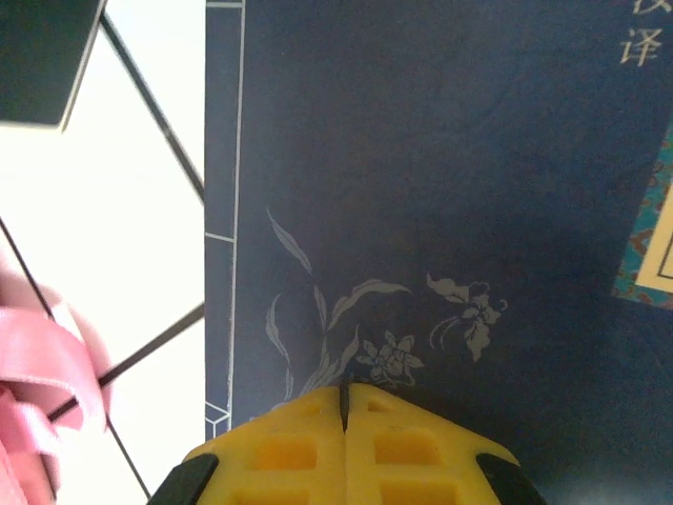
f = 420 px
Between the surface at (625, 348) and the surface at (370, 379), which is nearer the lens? surface at (625, 348)
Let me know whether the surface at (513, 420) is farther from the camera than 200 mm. No
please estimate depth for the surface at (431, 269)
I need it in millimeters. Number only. 77
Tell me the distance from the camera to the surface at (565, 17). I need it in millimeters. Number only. 60
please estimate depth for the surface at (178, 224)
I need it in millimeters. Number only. 119
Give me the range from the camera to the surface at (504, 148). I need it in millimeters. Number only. 67
